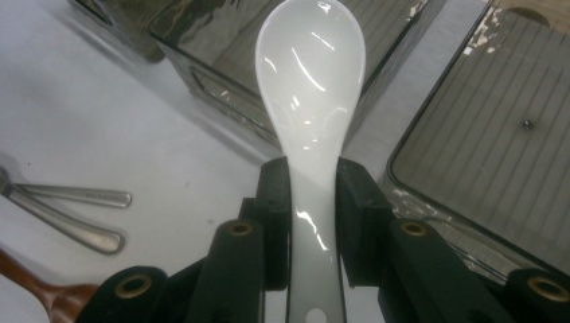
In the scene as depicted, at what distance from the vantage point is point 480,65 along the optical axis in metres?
0.26

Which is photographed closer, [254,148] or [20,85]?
[254,148]

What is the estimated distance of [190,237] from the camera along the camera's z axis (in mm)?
226

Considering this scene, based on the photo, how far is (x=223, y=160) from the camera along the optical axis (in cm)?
24.5

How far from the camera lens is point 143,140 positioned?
0.849 feet

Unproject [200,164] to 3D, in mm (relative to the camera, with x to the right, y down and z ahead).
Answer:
(-70, 3, 246)

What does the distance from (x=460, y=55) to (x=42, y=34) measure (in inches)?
16.66

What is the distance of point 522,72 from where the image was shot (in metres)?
0.25

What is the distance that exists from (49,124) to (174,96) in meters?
0.12

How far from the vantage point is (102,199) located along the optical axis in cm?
24.1

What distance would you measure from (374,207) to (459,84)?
23.6cm

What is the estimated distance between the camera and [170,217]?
0.764 ft

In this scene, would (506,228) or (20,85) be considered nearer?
(506,228)

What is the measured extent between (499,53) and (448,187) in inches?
5.45

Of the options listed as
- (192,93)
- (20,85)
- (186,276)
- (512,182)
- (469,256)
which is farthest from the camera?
(20,85)

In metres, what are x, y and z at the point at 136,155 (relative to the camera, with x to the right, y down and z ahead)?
(-0.129, -0.006, 0.254)

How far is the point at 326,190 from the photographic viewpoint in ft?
0.29
